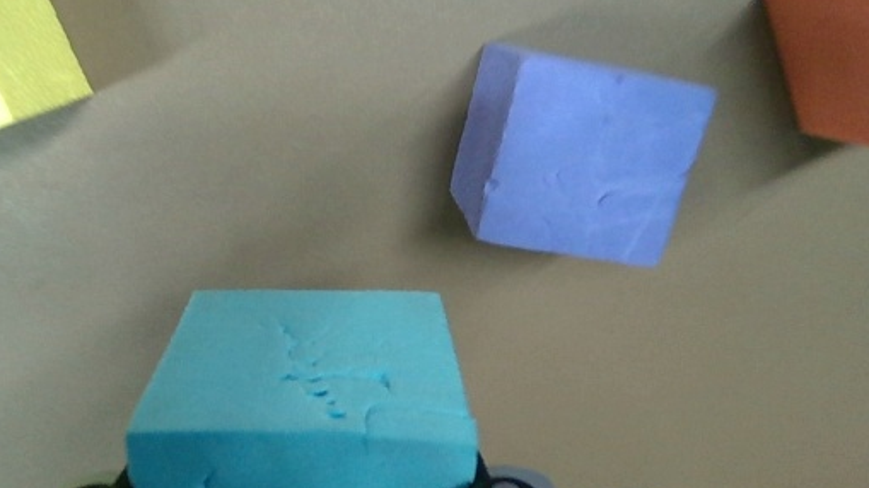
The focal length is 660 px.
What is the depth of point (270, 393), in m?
0.121
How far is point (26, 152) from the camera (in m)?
0.260
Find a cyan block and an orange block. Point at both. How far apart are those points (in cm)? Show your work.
Cyan block: pixel (303, 447), depth ≈ 11.1 cm
Orange block: pixel (834, 12), depth ≈ 21.1 cm
Offset across the image ≈ 19.1 cm
Depth offset = 21.1 - 11.1 = 10.0 cm
Total distance = sqrt(offset across the image^2 + depth offset^2) = sqrt(19.1^2 + 10.0^2) = 21.6 cm
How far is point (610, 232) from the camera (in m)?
0.206
